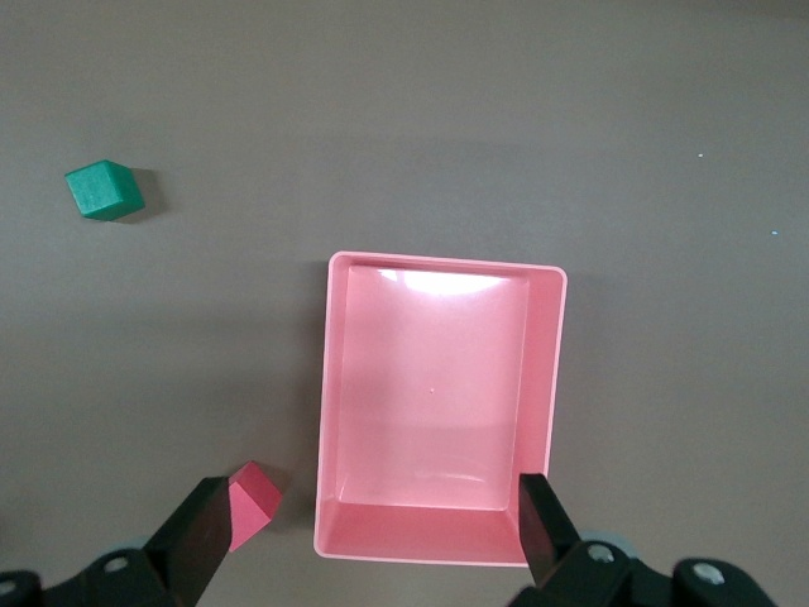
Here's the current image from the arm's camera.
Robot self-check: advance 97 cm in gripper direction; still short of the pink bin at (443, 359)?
Nope
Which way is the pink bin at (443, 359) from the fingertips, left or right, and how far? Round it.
6 cm right
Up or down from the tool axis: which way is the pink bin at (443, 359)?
Down
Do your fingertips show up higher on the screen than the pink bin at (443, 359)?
Nope
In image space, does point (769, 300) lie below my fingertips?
Nope
